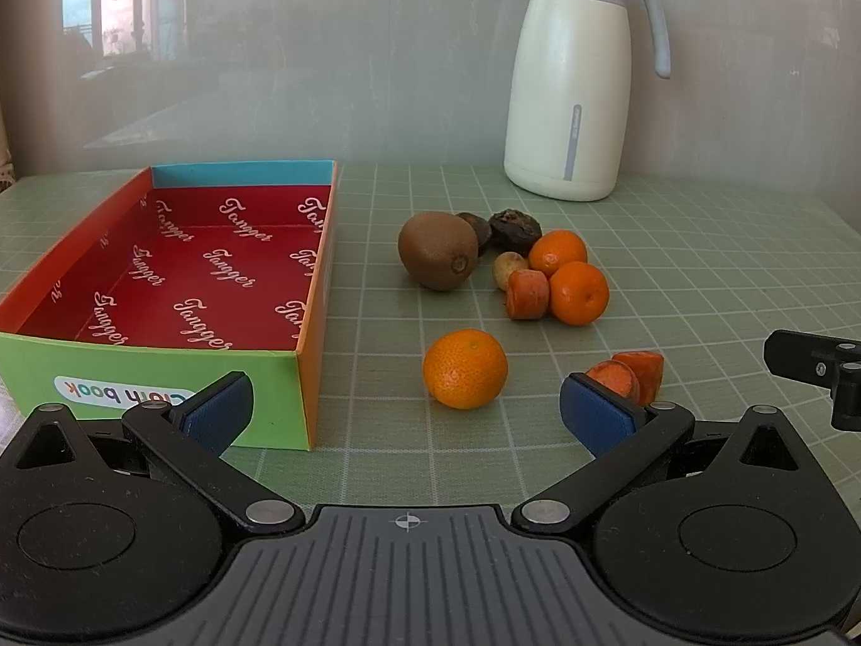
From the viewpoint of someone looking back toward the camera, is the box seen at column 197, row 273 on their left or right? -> right
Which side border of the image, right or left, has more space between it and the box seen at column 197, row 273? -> right
